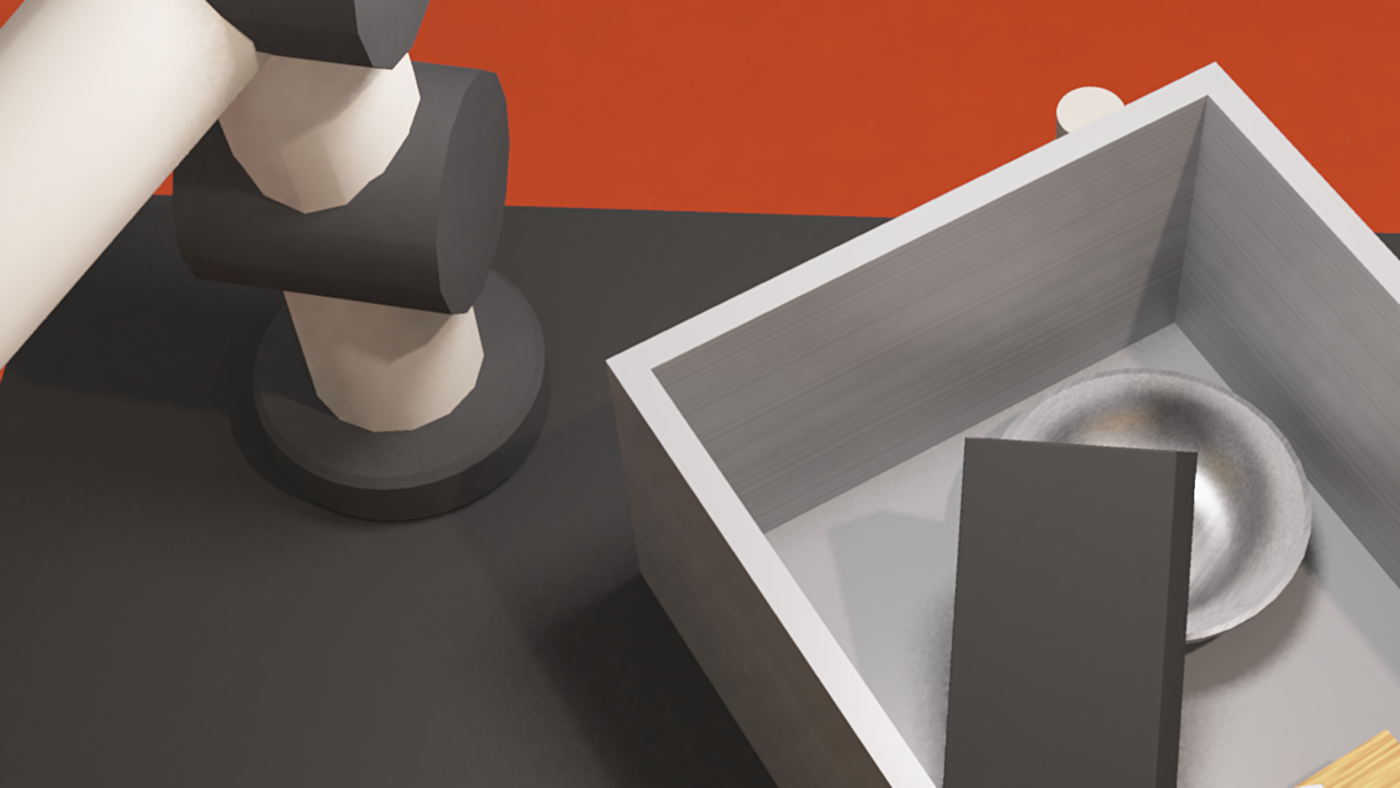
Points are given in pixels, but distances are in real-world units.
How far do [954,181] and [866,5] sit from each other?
0.209 metres

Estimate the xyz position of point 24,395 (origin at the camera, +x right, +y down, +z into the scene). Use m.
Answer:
(-0.332, 0.001, 1.279)

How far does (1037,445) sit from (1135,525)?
52mm

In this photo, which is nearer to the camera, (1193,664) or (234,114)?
(234,114)

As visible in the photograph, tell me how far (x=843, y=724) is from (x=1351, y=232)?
304 mm

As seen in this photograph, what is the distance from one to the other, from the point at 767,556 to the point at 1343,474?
0.309m

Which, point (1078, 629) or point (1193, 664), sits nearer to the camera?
point (1078, 629)

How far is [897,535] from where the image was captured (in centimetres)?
119.8

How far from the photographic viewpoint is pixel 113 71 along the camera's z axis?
934 mm

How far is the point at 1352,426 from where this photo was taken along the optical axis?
1136mm

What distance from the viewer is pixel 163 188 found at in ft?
7.178

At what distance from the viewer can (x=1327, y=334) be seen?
111.8 cm

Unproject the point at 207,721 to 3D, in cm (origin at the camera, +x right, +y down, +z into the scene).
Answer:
(-22.1, 14.7, 117.0)

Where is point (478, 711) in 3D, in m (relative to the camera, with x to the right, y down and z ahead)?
(-0.099, 0.142, 1.164)

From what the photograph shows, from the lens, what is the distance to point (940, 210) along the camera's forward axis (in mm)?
1092

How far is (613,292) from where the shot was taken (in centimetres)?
129.2

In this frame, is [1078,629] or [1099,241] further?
[1099,241]

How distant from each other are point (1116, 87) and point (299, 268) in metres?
1.226

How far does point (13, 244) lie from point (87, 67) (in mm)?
70

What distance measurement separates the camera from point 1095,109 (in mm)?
1152

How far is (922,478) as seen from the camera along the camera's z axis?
1215mm
